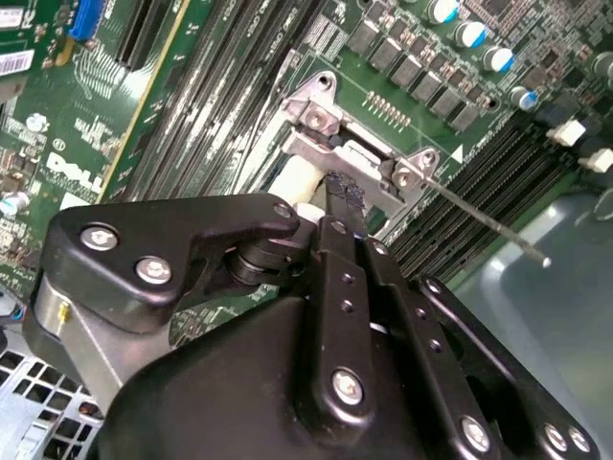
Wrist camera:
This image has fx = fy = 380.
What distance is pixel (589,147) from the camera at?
5.7 in

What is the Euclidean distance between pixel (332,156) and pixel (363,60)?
1.5 in

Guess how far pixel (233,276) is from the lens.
4.3 in

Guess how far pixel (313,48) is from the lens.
5.7 in

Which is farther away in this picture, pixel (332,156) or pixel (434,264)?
pixel (434,264)

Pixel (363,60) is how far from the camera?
5.8 in

